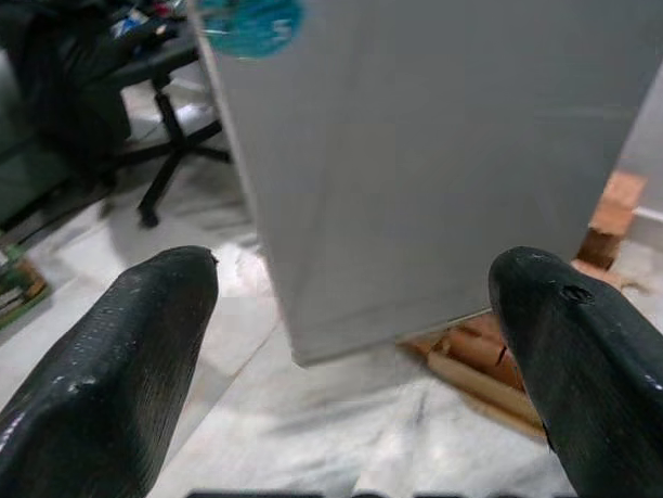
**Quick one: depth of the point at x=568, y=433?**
approximately 0.075 metres

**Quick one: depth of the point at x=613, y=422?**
approximately 0.063 metres

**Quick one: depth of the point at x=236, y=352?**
approximately 0.948 metres

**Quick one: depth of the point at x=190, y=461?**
approximately 0.799 metres

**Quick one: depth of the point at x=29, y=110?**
approximately 0.945 metres

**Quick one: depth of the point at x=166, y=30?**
approximately 0.991 metres

